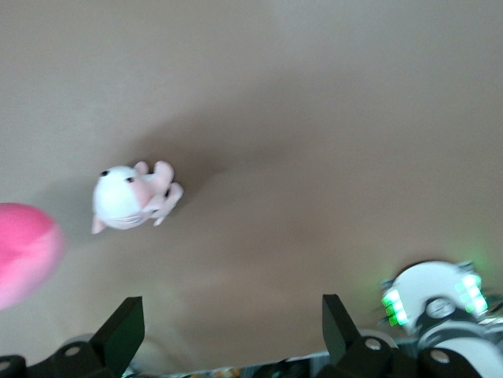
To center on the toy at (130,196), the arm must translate left.
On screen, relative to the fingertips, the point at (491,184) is higher.
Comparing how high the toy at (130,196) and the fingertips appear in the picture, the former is higher.
